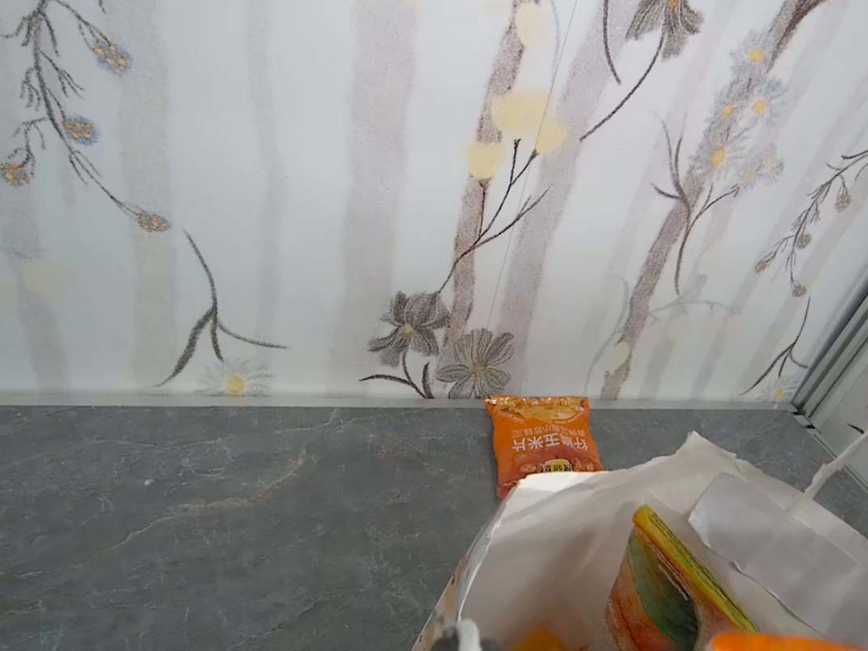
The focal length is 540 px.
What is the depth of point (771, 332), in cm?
81.5
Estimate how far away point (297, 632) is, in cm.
41.1
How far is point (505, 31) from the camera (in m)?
0.487
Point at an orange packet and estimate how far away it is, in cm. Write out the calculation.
Position in the image: (542, 443)
Edges: (493, 448), (590, 434)
Apparent size = √((590 - 493)² + (448 - 434)²) = 98 px
True size ≈ 11.5 cm
Distance = focal length × true size / apparent size = 540 × 11.5 / 98 = 63.4 cm
